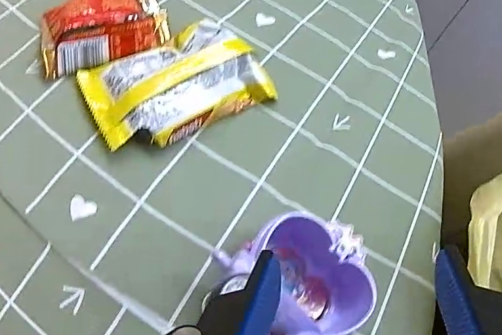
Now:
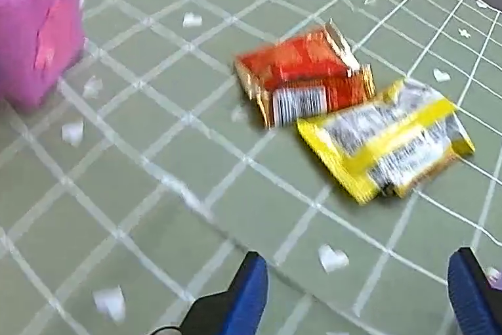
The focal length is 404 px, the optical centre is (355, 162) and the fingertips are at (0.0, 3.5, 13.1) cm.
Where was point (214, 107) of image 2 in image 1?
[14, 63]
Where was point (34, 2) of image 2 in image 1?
out of view
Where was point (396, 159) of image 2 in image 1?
[160, 104]
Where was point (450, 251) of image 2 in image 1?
[213, 205]
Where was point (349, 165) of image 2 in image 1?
[112, 112]
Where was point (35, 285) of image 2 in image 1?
out of view
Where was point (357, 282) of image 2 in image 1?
[102, 234]
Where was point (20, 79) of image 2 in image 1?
out of view
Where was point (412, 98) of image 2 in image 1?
[203, 41]
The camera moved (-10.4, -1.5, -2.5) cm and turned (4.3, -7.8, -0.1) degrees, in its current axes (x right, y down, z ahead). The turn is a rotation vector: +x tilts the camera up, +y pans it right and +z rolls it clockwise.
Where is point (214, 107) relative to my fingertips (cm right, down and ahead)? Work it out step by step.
In image 1: (14, 63)
Lens distortion: too large to triangulate
Estimated depth ≈ 24.2 cm
Right of the camera ≈ -8.9 cm
Down from the camera ≈ -3.5 cm
Offset = (right, down, depth) - fingertips = (-8.9, -3.5, 24.2) - (0.0, 3.5, 13.1) = (-8.9, -7.0, 11.1) cm
Is that point where the fingertips would close? no
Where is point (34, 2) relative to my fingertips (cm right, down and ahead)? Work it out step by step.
In image 1: out of view, so can't triangulate
Estimated depth ≈ 14.8 cm
Right of the camera ≈ -16.7 cm
Down from the camera ≈ -8.3 cm
Offset = (right, down, depth) - fingertips = (-16.7, -8.3, 14.8) - (0.0, 3.5, 13.1) = (-16.7, -11.8, 1.7) cm
Is that point where the fingertips would close? no
